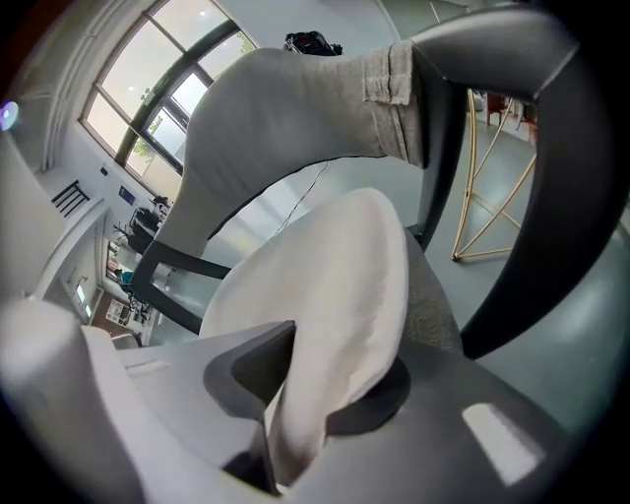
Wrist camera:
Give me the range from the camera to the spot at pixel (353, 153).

I'd estimate 184mm.

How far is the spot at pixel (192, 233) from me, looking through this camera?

Approximately 282mm.

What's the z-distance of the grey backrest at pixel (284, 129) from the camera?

202mm or so.

